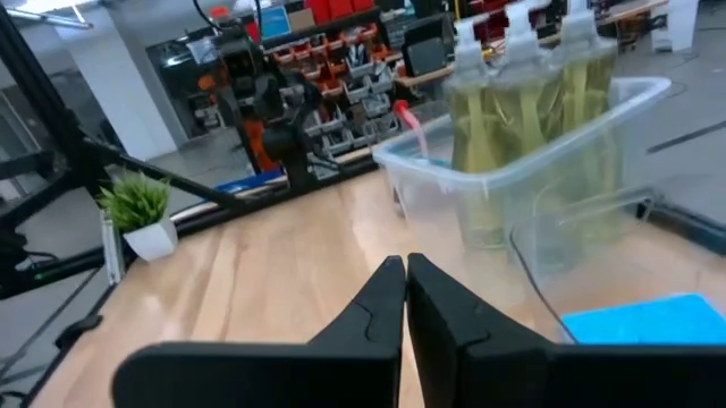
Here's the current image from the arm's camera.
<question>how much do i slide the jaws over and up or down so they're lined up on the light-blue sponge
(Unit: mm) No need to be exact.</question>
<answer>right 217, down 115</answer>
<question>Given the gripper's current pointing direction, how far ahead of the fingertips is the light-blue sponge in mm? No need to be exact. Just the number.</question>
<answer>122</answer>
